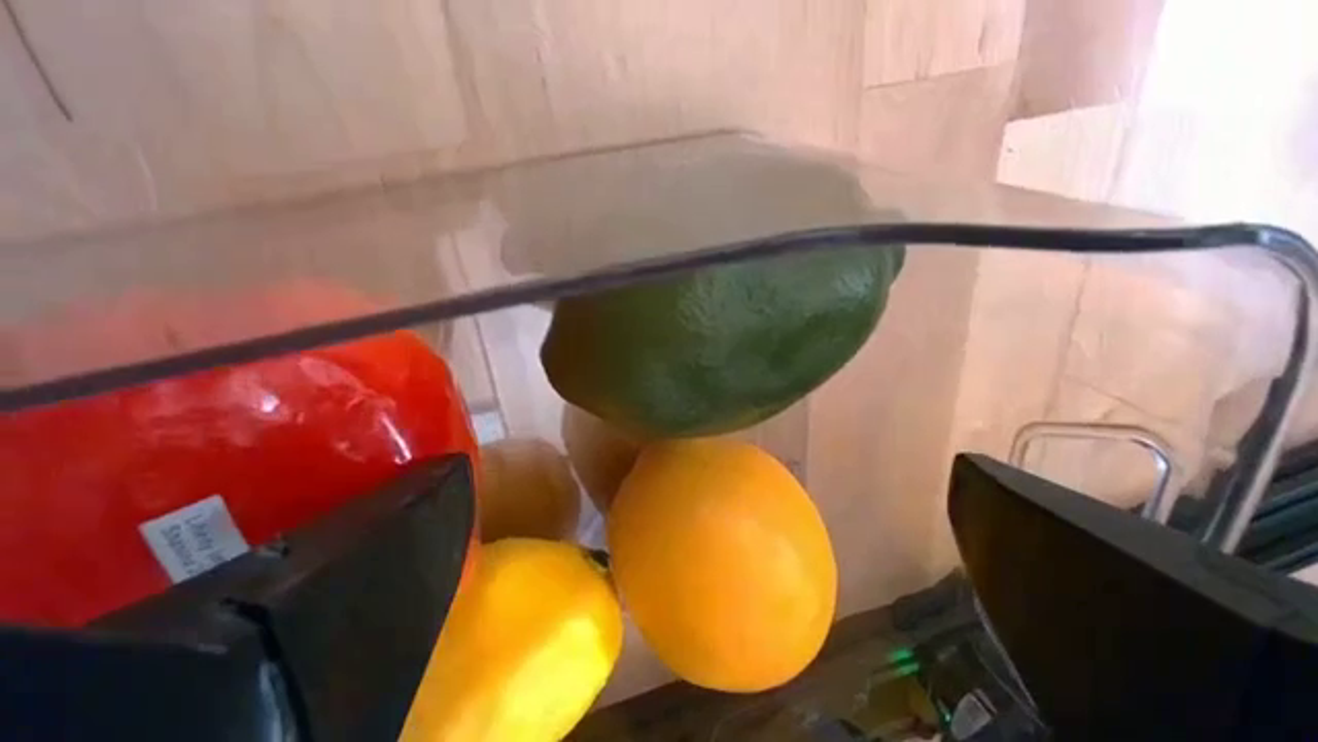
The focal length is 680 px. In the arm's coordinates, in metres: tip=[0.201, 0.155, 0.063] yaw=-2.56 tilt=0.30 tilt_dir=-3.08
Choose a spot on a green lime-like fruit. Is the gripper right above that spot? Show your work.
Green lime-like fruit: pixel (688, 353)
Where the gripper would land: (684, 419)
Offset right in the image ≈ 0.000 m
Offset up in the image ≈ 0.015 m
Image right, in the arm's axes = (cos(yaw), sin(yaw)) = (cos(-2.56), sin(-2.56)) = (-0.836, -0.549)
Image up, in the arm's axes = (-sin(yaw), cos(yaw)) = (0.549, -0.836)
Move = offset right × image right + offset up × image up = 0.000 × (-0.836, -0.549) + 0.015 × (0.549, -0.836) = (0.008, -0.013) m
Target = tip + move = (0.201, 0.155) + (0.008, -0.013) = (0.209, 0.142) m
Distance to move = √(0.008² + (-0.013)²) = 0.015 m
Lined up (within 0.02 m)? 0.015 < 0.02, so yes
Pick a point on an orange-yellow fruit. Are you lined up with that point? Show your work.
Orange-yellow fruit: pixel (528, 487)
Where the gripper would land: (684, 419)
Offset right in the image ≈ -0.028 m
Offset up in the image ≈ -0.050 m
Image right, in the arm's axes = (cos(yaw), sin(yaw)) = (cos(-2.56), sin(-2.56)) = (-0.836, -0.549)
Image up, in the arm's axes = (-sin(yaw), cos(yaw)) = (0.549, -0.836)
Move = offset right × image right + offset up × image up = -0.028 × (-0.836, -0.549) + (-0.050) × (0.549, -0.836) = (-0.004, 0.057) m
Target = tip + move = (0.201, 0.155) + (-0.004, 0.057) = (0.197, 0.212) m
Distance to move = √((-0.004)² + 0.057²) = 0.057 m
Lined up (within 0.02 m)? 0.057 ≥ 0.02, so no
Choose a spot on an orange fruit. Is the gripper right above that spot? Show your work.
Orange fruit: pixel (721, 549)
Where the gripper would land: (684, 419)
Offset right in the image ≈ 0.013 m
Offset up in the image ≈ -0.041 m
Image right, in the arm's axes = (cos(yaw), sin(yaw)) = (cos(-2.56), sin(-2.56)) = (-0.836, -0.549)
Image up, in the arm's axes = (-sin(yaw), cos(yaw)) = (0.549, -0.836)
Move = offset right × image right + offset up × image up = 0.013 × (-0.836, -0.549) + (-0.041) × (0.549, -0.836) = (-0.033, 0.027) m
Target = tip + move = (0.201, 0.155) + (-0.033, 0.027) = (0.168, 0.182) m
Distance to move = √((-0.033)² + 0.027²) = 0.043 m
Lined up (within 0.02 m)? 0.043 ≥ 0.02, so no
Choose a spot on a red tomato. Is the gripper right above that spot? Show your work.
Red tomato: pixel (281, 433)
Where the gripper would land: (684, 419)
Offset right in the image ≈ -0.063 m
Offset up in the image ≈ 0.017 m, ignoring height (the point only appears below the landing spot because of the viewpoint)
Image right, in the arm's axes = (cos(yaw), sin(yaw)) = (cos(-2.56), sin(-2.56)) = (-0.836, -0.549)
Image up, in the arm's axes = (-sin(yaw), cos(yaw)) = (0.549, -0.836)
Move = offset right × image right + offset up × image up = -0.063 × (-0.836, -0.549) + 0.017 × (0.549, -0.836) = (0.062, 0.020) m
Target = tip + move = (0.201, 0.155) + (0.062, 0.020) = (0.263, 0.175) m
Distance to move = √(0.062² + 0.020²) = 0.065 m
Lined up (within 0.02 m)? 0.065 ≥ 0.02, so no
